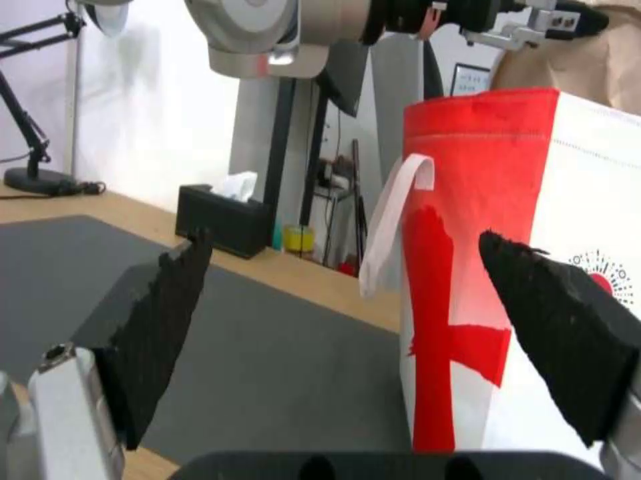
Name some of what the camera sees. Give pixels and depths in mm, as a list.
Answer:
- bag [587, 201]: 227 mm

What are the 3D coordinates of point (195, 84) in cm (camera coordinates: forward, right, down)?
(98.3, -37.2, -34.7)

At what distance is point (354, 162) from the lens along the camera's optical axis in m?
2.879

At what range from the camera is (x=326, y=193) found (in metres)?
2.113

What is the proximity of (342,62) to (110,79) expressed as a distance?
787 mm

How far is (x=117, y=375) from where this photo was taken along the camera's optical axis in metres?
0.074

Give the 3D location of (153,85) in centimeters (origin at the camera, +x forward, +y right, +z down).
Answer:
(101.2, -51.7, -35.6)

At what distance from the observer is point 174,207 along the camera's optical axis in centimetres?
103.7

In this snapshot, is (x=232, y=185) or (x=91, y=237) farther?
(x=232, y=185)

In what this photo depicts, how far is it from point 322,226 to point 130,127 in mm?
1274

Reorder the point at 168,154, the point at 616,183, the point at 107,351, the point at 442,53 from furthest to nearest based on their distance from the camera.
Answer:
1. the point at 442,53
2. the point at 168,154
3. the point at 616,183
4. the point at 107,351

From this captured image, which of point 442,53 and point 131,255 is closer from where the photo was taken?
point 131,255

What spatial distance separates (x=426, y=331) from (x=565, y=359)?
0.216 metres

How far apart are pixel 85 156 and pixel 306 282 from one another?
856mm

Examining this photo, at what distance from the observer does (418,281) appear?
312 millimetres

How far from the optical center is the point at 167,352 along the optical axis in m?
0.094

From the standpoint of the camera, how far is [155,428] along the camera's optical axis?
333 mm

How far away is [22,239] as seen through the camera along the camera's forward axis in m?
0.602
